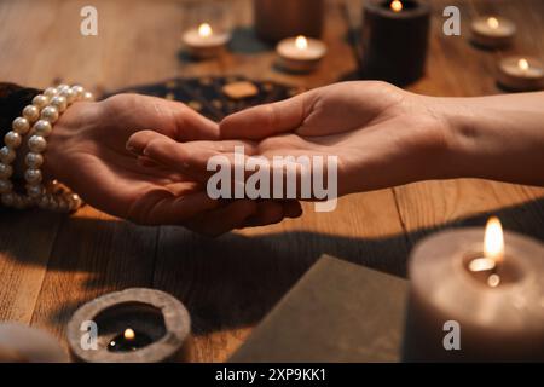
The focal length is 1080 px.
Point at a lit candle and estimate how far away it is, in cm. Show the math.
Pixel: (204, 41)
Edge pixels: (183, 41), (230, 39)
Size in the image = √((230 - 183)² + (41 - 39)²) = 47 px
Actual size ≈ 4.0 cm
Distance from the camera = focal length · actual size / size in the image = 1080 · 4.0 / 47 = 91.9 cm
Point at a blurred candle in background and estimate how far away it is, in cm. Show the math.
Pixel: (492, 32)
Edge pixels: (472, 30), (515, 32)
Size in the image = √((515 - 472)² + (32 - 30)²) = 43 px
Actual size ≈ 3.7 cm
Distance from the camera = focal length · actual size / size in the image = 1080 · 3.7 / 43 = 92.9 cm
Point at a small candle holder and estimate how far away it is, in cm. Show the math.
Pixel: (132, 328)
Edge pixels: (67, 333), (190, 324)
Size in the image = √((190 - 67)² + (333 - 324)²) = 123 px
Actual size ≈ 6.5 cm
Distance from the camera = focal length · actual size / size in the image = 1080 · 6.5 / 123 = 57.1 cm
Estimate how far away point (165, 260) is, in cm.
65.5
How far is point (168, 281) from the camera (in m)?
0.639
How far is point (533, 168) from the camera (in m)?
0.666
